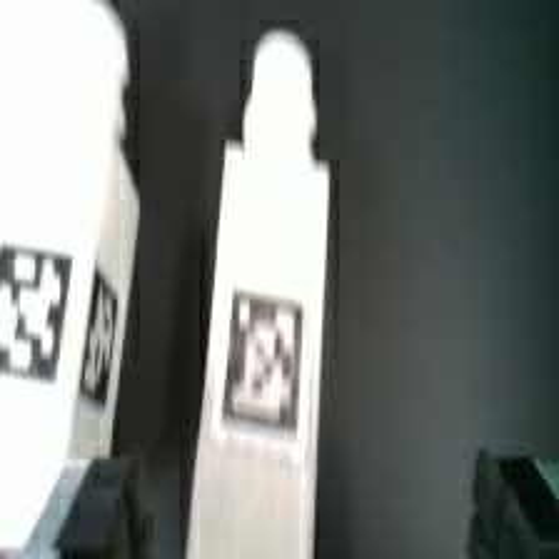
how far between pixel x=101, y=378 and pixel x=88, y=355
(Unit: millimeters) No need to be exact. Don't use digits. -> Ten millimetres
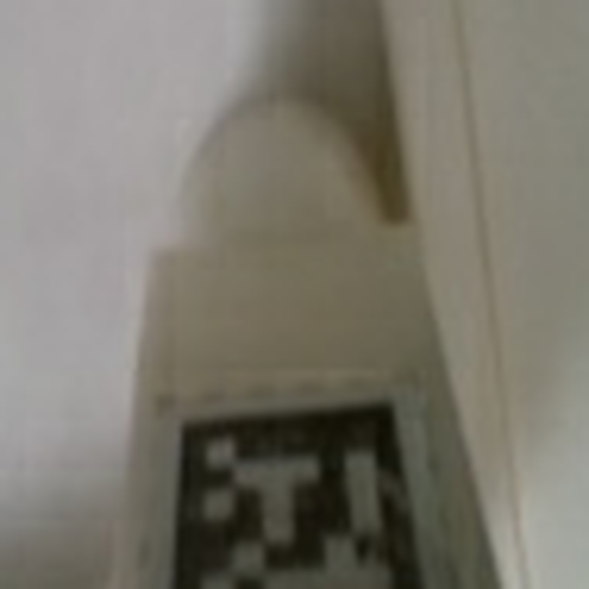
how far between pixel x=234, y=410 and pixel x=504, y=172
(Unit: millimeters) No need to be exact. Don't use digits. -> Thirty-seven millimetres
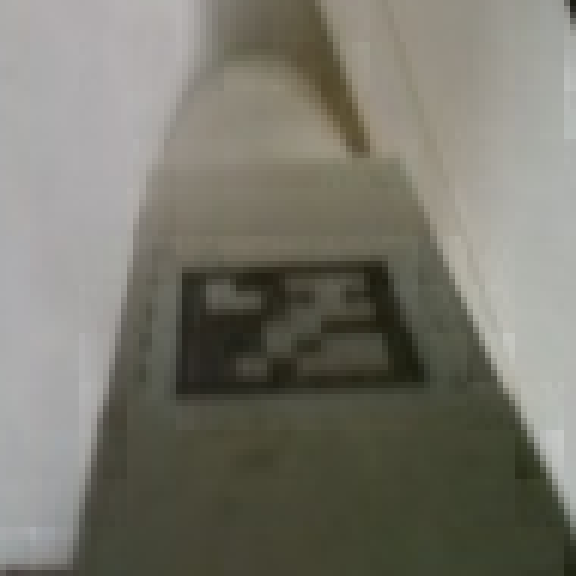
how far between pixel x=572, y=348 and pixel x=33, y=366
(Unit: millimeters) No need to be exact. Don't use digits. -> Eighty millimetres
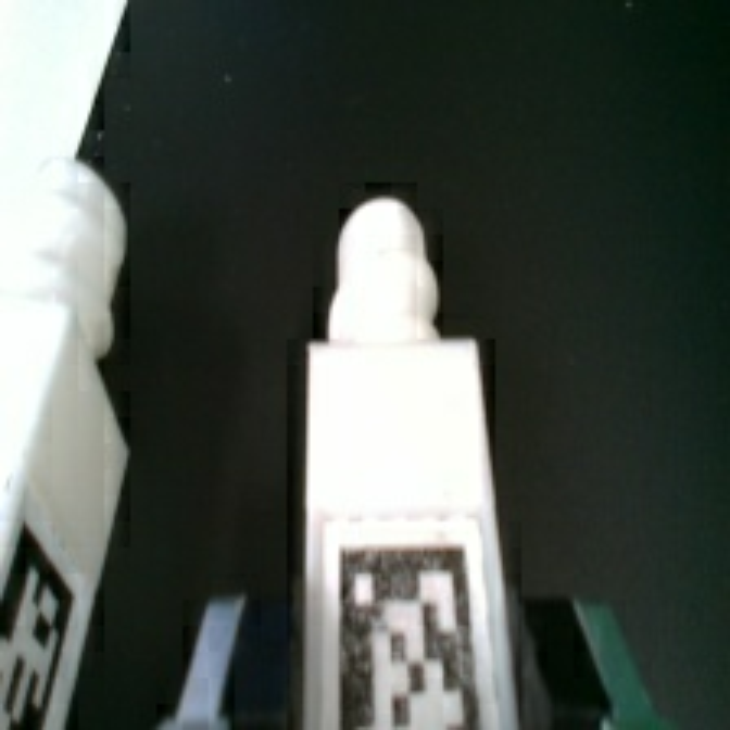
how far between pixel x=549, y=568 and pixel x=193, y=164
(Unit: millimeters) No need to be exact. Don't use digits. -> One hundred nine millimetres
